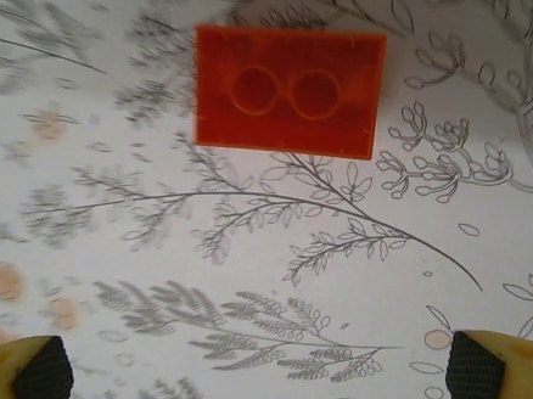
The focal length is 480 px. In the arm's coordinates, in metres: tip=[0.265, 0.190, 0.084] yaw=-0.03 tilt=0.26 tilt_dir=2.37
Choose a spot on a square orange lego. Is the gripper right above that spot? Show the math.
Square orange lego: at (295, 90)
Spot straight below the gripper: (296, 230)
Offset right in the image ≈ 0.002 m
Offset up in the image ≈ 0.048 m
Image right, in the arm's axes = (cos(yaw), sin(yaw)) = (cos(-0.03), sin(-0.03)) = (1.000, -0.030)
Image up, in the arm's axes = (-sin(yaw), cos(yaw)) = (0.030, 1.000)
Move = offset right · image right + offset up · image up = 0.002 · (1.000, -0.030) + 0.048 · (0.030, 1.000) = (0.003, 0.048) m
New position = tip + move = (0.265, 0.190) + (0.003, 0.048) = (0.268, 0.238) m
Length of the move = √(0.003² + 0.048²) = 0.048 m
Lined up (within 0.02 m)? 0.048 ≥ 0.02, so no
